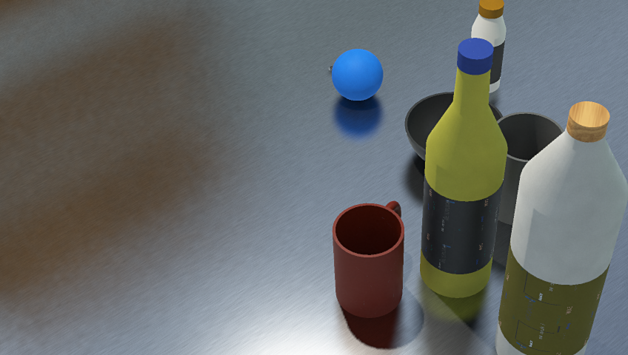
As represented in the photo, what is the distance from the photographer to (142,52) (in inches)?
51.19

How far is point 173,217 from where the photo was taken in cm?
107.5

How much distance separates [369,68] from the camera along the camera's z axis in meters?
1.159

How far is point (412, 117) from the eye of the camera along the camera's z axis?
3.669ft

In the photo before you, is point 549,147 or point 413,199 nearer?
point 549,147

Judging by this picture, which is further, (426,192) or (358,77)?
(358,77)

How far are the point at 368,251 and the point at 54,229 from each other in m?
0.370

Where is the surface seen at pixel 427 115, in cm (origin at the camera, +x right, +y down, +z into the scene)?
(14.1, -7.7, 113.7)

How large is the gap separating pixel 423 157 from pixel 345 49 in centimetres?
26.9

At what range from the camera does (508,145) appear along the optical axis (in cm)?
105.2

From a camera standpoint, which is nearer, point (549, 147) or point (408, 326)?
point (549, 147)

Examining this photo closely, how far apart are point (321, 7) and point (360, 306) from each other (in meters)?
0.561

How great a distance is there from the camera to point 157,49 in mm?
1302

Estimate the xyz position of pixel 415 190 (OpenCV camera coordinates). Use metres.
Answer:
(0.119, 0.015, 1.085)

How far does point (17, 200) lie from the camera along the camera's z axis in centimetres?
110.6

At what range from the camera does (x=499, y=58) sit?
3.827ft

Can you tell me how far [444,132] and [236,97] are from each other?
44.6cm
